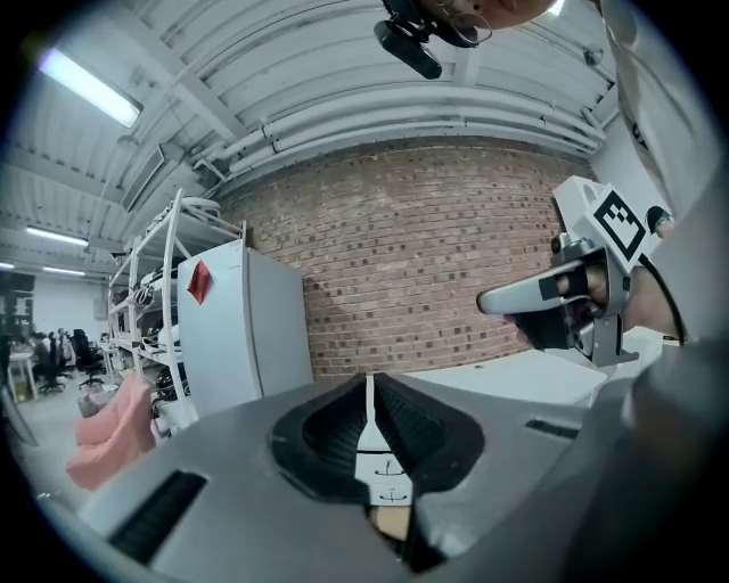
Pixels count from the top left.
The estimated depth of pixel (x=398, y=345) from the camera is 105.1cm.
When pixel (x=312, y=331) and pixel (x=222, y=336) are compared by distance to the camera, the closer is pixel (x=222, y=336).
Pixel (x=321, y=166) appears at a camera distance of 121.6cm.
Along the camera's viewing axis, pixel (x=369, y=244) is 111.7cm out.
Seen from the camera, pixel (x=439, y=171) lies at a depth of 107.6cm.
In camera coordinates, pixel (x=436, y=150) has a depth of 108.7cm.
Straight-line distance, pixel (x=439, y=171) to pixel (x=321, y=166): 93.0cm.
